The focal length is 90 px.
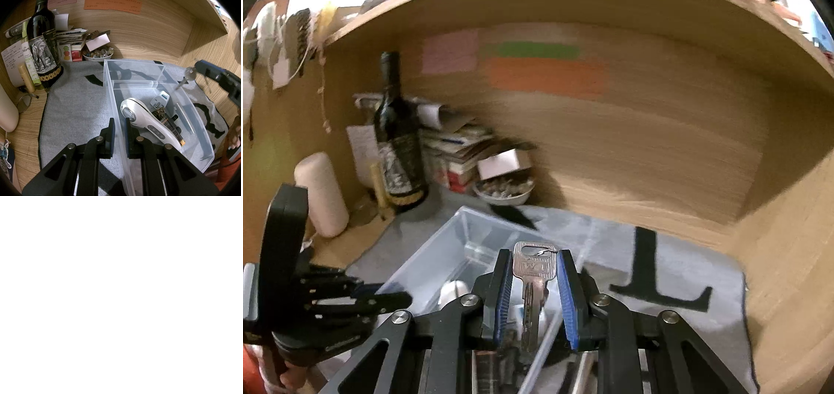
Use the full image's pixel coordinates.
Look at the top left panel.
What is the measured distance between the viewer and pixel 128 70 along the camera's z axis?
21.2cm

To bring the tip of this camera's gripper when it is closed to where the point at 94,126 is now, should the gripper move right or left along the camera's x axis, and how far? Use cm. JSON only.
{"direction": "left", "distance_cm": 4.9}

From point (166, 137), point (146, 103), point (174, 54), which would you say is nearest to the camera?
point (166, 137)

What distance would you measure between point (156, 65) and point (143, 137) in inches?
7.41

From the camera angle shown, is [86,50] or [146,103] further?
[86,50]

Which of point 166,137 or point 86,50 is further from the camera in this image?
point 86,50

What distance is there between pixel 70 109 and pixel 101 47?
232 mm

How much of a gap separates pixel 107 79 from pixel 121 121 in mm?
87

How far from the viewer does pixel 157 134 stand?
0.15 m

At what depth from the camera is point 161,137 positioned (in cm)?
14.5

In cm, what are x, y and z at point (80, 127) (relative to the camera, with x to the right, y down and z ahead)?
(-7.7, 5.6, 15.8)

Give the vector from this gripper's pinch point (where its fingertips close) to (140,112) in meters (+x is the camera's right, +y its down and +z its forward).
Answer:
(0.033, -0.009, 0.022)

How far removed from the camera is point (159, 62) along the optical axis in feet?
1.25

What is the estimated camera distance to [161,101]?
19.1cm

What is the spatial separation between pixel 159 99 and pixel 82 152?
7.12 inches

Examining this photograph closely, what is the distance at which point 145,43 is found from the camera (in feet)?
1.14

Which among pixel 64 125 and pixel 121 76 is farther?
pixel 121 76

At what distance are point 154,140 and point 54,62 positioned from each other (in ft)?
0.89

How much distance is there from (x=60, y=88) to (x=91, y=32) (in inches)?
9.26

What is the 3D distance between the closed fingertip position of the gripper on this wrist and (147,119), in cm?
5.0

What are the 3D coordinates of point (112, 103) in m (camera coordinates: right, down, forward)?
(-0.010, 0.008, 0.117)

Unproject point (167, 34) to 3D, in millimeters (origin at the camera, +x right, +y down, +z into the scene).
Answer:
(224, -296, 322)

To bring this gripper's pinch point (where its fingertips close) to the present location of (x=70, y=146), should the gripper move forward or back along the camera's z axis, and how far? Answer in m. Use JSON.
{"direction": "back", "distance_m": 0.069}

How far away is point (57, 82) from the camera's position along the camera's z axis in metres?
0.19

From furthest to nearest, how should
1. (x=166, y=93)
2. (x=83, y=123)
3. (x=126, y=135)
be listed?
(x=166, y=93)
(x=83, y=123)
(x=126, y=135)

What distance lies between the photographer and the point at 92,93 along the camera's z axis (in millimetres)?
214

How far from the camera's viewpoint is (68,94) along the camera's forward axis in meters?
0.20
